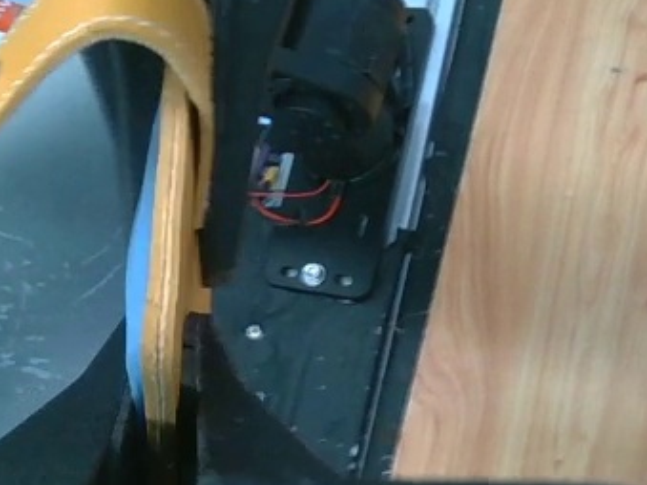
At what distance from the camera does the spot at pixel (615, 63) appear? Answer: Roughly 50.1 centimeters from the viewpoint.
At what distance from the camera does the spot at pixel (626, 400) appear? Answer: Roughly 43.6 centimeters from the viewpoint.
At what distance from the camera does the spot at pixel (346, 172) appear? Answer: Roughly 49.2 centimeters from the viewpoint.
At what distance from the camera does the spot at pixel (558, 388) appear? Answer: Roughly 44.7 centimeters from the viewpoint.
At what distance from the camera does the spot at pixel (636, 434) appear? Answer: Roughly 42.9 centimeters from the viewpoint.
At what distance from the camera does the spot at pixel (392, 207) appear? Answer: Roughly 50.4 centimeters from the viewpoint.
